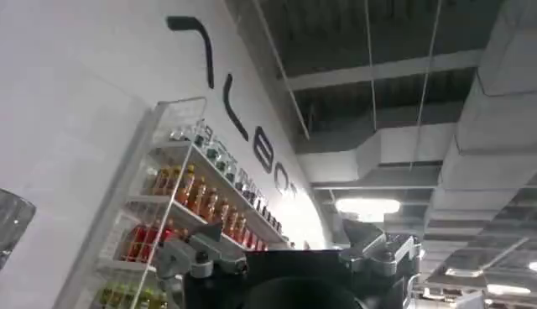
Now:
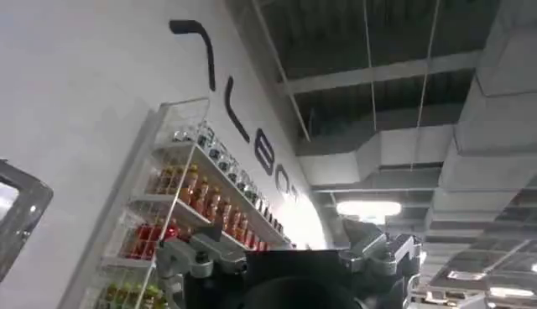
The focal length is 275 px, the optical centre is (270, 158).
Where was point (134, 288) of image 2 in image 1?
[129, 290]
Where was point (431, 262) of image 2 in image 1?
[429, 259]
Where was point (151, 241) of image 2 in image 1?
[146, 243]
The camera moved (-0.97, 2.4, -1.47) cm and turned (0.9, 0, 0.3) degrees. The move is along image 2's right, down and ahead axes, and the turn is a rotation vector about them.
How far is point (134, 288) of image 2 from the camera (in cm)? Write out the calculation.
Same point in image 1: (129, 290)
Lens distortion: small
With the camera's turn undone = (129, 290) rotated by (-0.9, 0, -0.3) degrees = (129, 296)
Disparity in y = 296 - 288 = 8 px, too small to triangulate
Estimated depth ~ 98.5 cm
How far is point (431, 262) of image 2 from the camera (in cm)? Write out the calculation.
Same point in image 1: (429, 259)
Lens distortion: small
With the camera's turn undone = (429, 259) rotated by (-0.9, 0, -0.3) degrees = (430, 263)
Disparity in x = 430 - 431 = -1 px, too small to triangulate
Estimated depth ~ 551.5 cm
